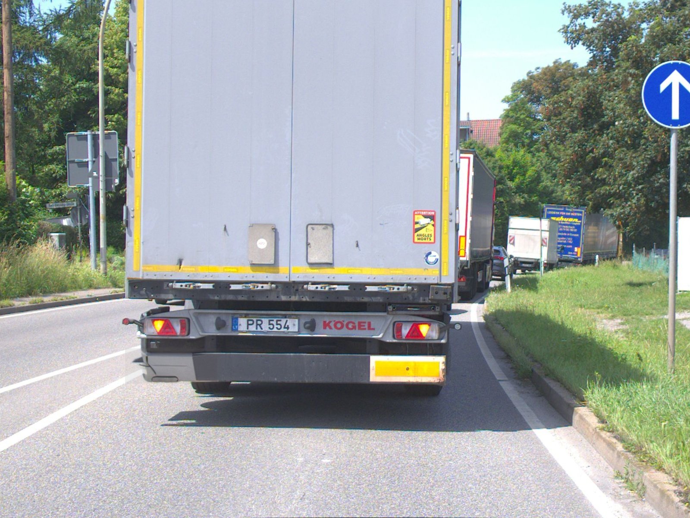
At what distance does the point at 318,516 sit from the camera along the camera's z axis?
316 inches

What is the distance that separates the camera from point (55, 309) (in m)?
27.8

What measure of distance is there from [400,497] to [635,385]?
440 cm

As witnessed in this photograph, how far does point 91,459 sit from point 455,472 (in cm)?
244

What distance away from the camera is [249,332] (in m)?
11.4

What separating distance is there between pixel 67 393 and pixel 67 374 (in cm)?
190

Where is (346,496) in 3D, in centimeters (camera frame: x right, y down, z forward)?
(1, 137, 861)

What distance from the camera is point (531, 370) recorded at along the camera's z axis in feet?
52.7

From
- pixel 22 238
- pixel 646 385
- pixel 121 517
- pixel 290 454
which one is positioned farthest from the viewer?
pixel 22 238

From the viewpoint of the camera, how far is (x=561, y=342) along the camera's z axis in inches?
710

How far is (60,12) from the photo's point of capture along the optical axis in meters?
46.0

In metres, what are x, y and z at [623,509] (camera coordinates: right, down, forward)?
(1.58, 1.41, 8.36)

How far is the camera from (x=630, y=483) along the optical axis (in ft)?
29.7

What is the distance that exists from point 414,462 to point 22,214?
27859mm

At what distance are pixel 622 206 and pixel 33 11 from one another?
19411 mm

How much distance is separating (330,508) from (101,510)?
4.14 ft

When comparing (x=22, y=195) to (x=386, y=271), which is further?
(x=22, y=195)

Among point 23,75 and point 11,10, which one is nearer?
point 23,75

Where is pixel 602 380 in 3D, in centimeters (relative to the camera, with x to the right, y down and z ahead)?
(232, 108, 1327)

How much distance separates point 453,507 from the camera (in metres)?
8.33

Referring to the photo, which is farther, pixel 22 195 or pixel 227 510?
pixel 22 195

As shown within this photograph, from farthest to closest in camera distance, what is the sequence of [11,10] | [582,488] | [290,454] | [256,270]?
[11,10], [256,270], [290,454], [582,488]

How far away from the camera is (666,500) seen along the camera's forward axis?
8.15 metres
